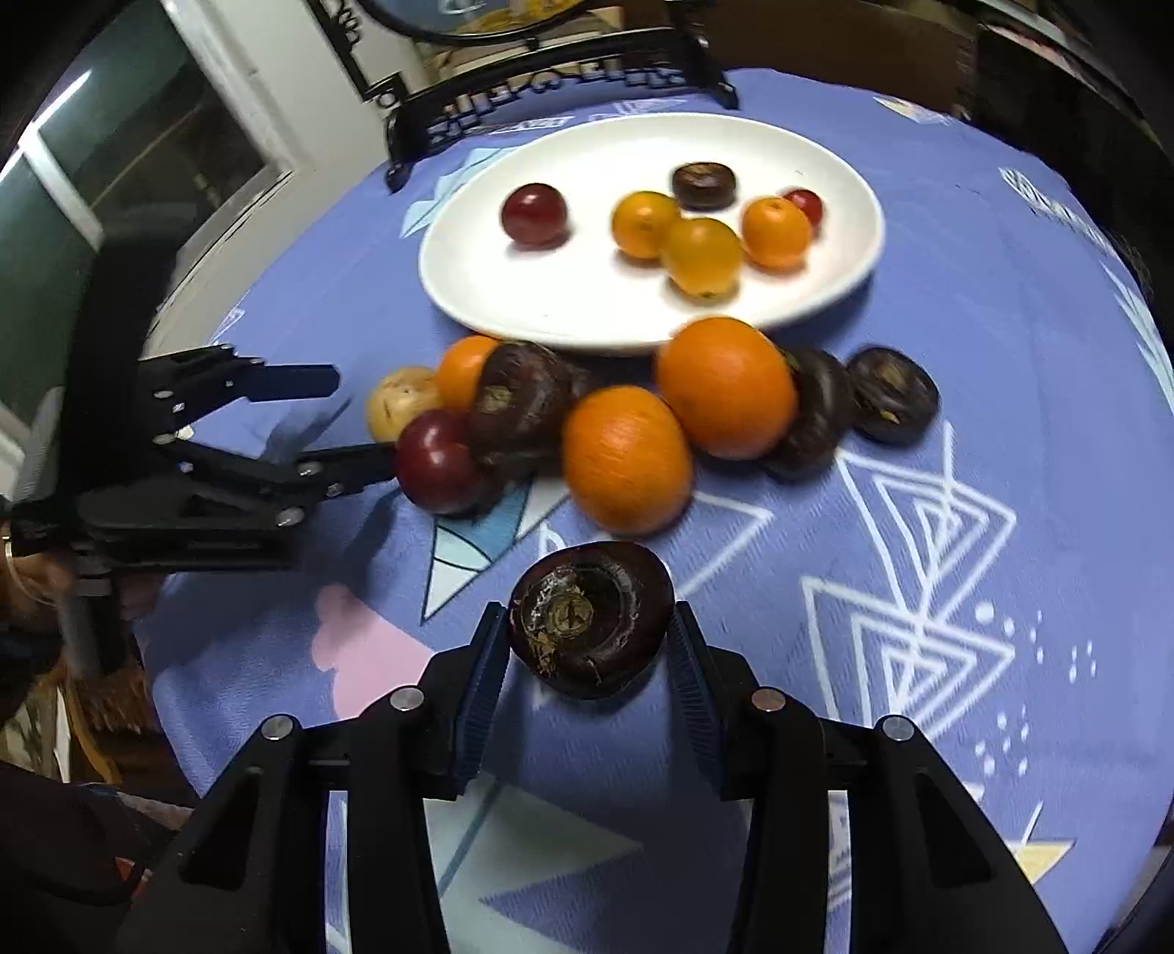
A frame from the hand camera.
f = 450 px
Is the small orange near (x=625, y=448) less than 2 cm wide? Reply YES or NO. NO
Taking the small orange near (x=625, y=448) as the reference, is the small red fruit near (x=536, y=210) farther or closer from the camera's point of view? farther
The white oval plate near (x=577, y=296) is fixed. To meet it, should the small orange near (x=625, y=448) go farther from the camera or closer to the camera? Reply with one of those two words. farther
